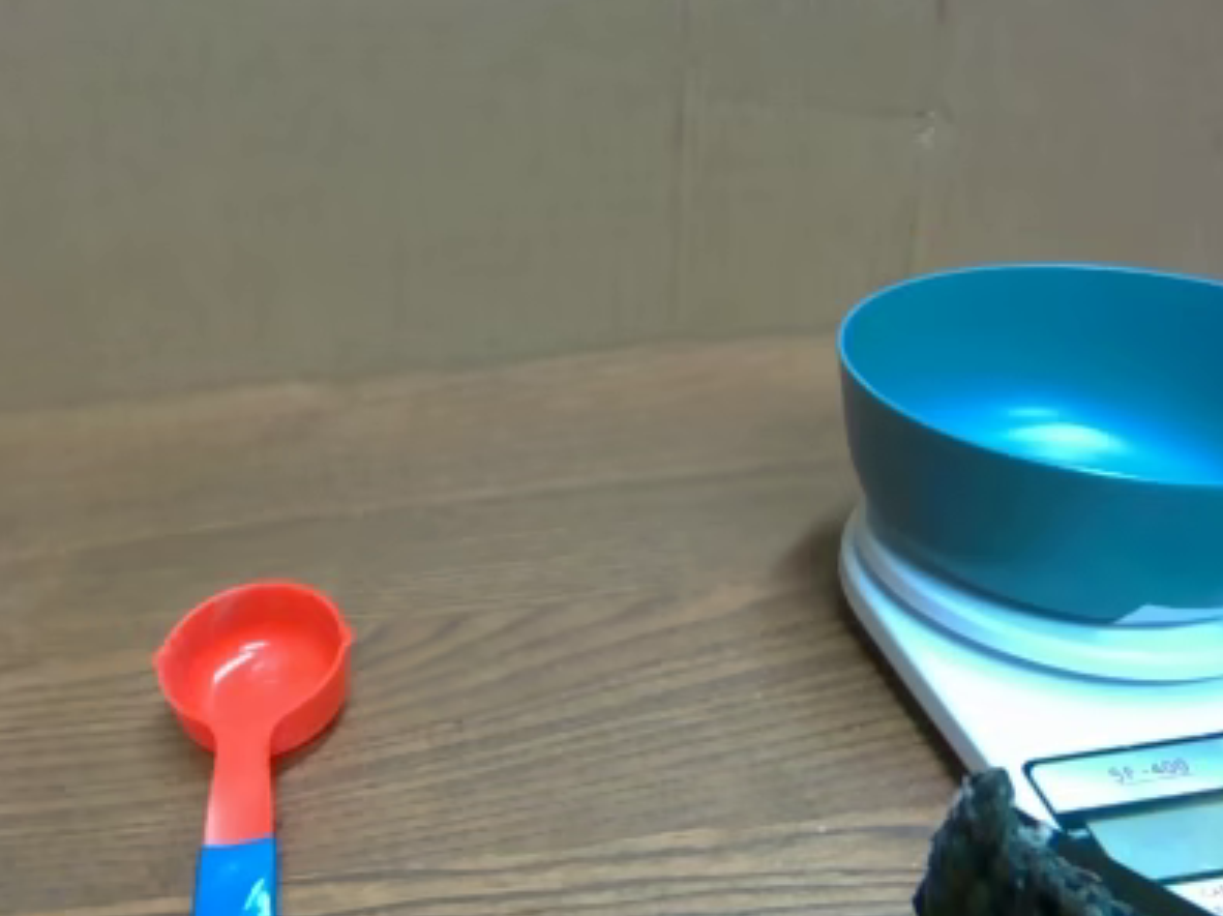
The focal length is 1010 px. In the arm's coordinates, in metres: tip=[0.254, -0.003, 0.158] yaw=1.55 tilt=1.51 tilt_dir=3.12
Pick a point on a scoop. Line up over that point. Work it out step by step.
Scoop: pixel (252, 656)
Going straight down, the gripper lands: below the image
Error right in the image ≈ -0.087 m
Error up in the image ≈ 0.223 m
Image right, in the arm's axes = (cos(yaw), sin(yaw)) = (cos(1.55), sin(1.55)) = (0.021, 1.000)
Image up, in the arm's axes = (-sin(yaw), cos(yaw)) = (-1.000, 0.021)
Move = error right × image right + error up × image up = -0.087 × (0.021, 1.000) + 0.223 × (-1.000, 0.021) = (-0.225, -0.082) m
Goal = tip + move = (0.254, -0.003) + (-0.225, -0.082) = (0.029, -0.085) m
Length of the move = √((-0.225)² + (-0.082)²) = 0.239 m
Lined up before the move (within 0.02 m)? 0.239 ≥ 0.02, so no
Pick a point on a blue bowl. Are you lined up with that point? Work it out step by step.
Blue bowl: pixel (1140, 436)
Going straight down, the gripper lands: below the image
Error right in the image ≈ 0.251 m
Error up in the image ≈ 0.274 m
Image right, in the arm's axes = (cos(yaw), sin(yaw)) = (cos(1.55), sin(1.55)) = (0.021, 1.000)
Image up, in the arm's axes = (-sin(yaw), cos(yaw)) = (-1.000, 0.021)
Move = error right × image right + error up × image up = 0.251 × (0.021, 1.000) + 0.274 × (-1.000, 0.021) = (-0.269, 0.257) m
Goal = tip + move = (0.254, -0.003) + (-0.269, 0.257) = (-0.015, 0.254) m
Length of the move = √((-0.269)² + 0.257²) = 0.372 m
Lined up (within 0.02 m)? 0.372 ≥ 0.02, so no
